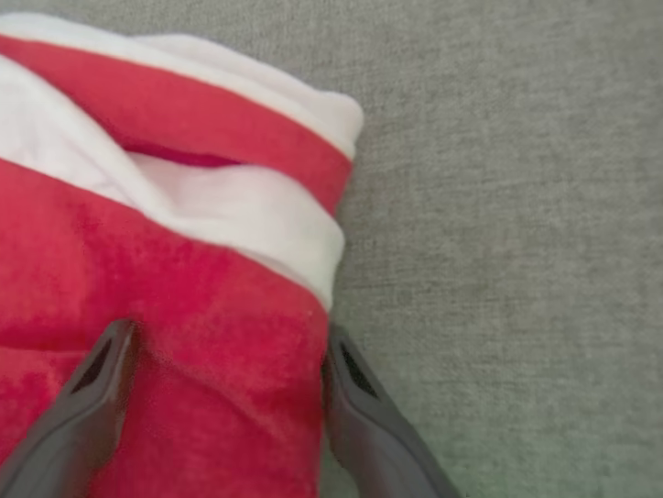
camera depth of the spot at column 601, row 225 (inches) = 3.9
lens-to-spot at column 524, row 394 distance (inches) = 3.6
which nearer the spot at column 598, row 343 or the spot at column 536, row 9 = spot at column 598, row 343
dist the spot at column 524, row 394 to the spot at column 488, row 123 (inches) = 2.3
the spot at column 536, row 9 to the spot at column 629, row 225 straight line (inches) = 2.2
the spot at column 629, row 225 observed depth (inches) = 3.9
